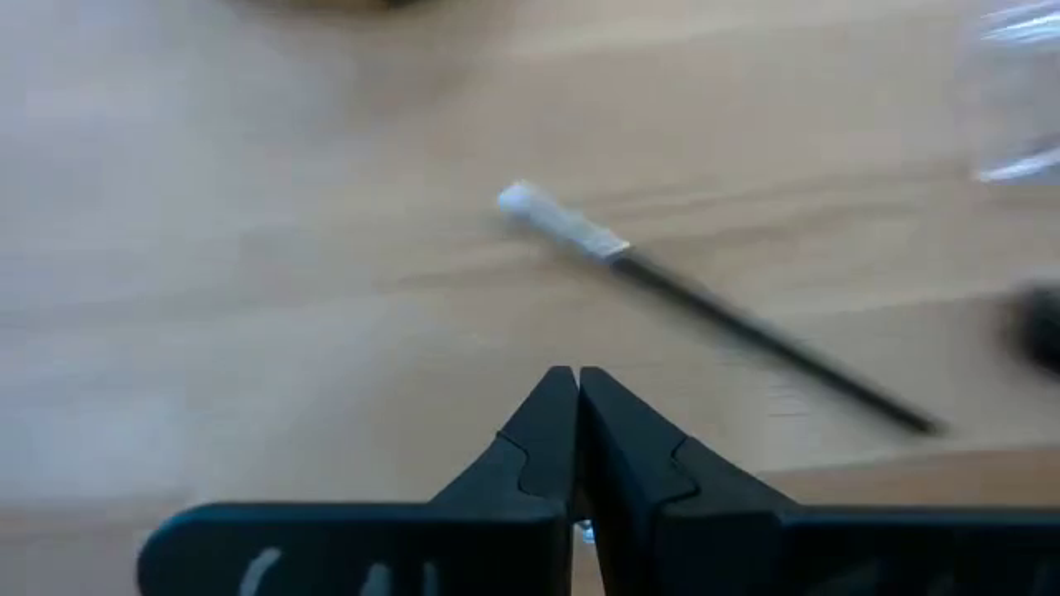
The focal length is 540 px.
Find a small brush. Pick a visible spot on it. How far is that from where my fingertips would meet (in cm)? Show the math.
Where the fingertips would meet: pixel (583, 398), depth ≈ 11.0 cm
Small brush: pixel (524, 201), depth ≈ 14.1 cm
Ahead = object depth − fingertip depth = 14.1 − 11.0 = 3.1 cm
Right of the fingertips ≈ -1.3 cm
Down from the fingertips ≈ -4.6 cm
Total distance = √(ahead² + right² + down²) = √(3.1² + (-1.3)² + (-4.6)²) = 5.7 cm
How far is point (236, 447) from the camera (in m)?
0.142
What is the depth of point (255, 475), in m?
0.142
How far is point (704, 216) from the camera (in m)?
0.139
